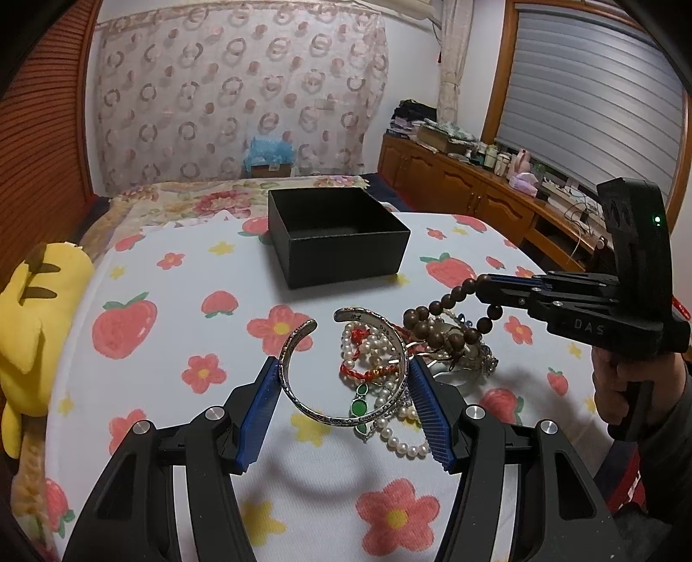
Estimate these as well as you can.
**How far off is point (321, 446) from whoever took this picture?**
15.1 centimeters from the camera.

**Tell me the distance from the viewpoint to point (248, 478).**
Maybe 12.6 centimeters.

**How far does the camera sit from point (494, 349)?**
Point (494, 349) sits about 23.6 centimeters away.

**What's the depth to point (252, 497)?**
Approximately 11.7 centimeters.

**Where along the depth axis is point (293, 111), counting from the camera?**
About 166.6 centimeters.

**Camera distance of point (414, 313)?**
Close to 22.2 centimeters.

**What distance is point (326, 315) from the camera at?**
About 24.1 centimeters.

